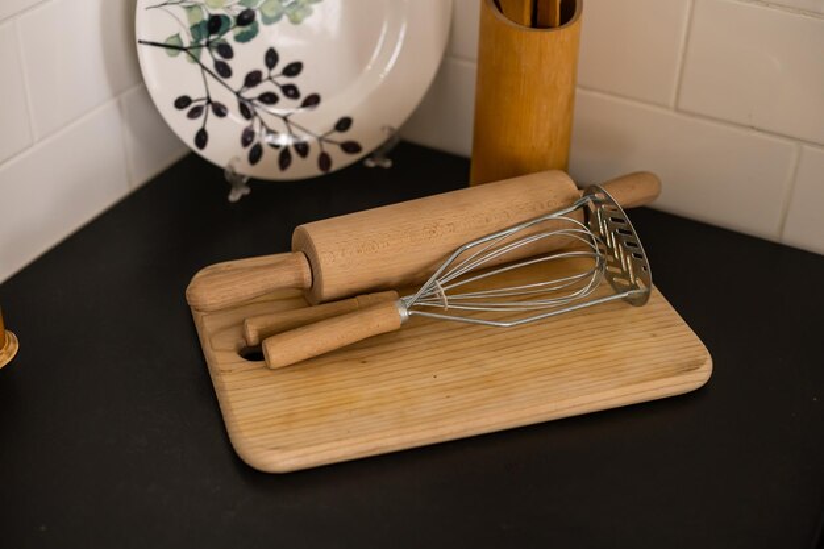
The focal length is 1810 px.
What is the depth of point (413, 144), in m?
1.735
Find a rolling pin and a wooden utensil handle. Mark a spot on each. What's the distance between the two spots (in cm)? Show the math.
Rolling pin: at (399, 241), depth ≈ 142.4 cm
Wooden utensil handle: at (307, 315), depth ≈ 140.6 cm
Offset across the image ≈ 9.2 cm
Depth offset = 142.4 − 140.6 = 1.8 cm
Distance = √(offset across the image² + depth offset²) = √(9.2² + 1.8²) = 9.4 cm
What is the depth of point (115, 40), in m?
1.552
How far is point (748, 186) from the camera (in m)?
1.582
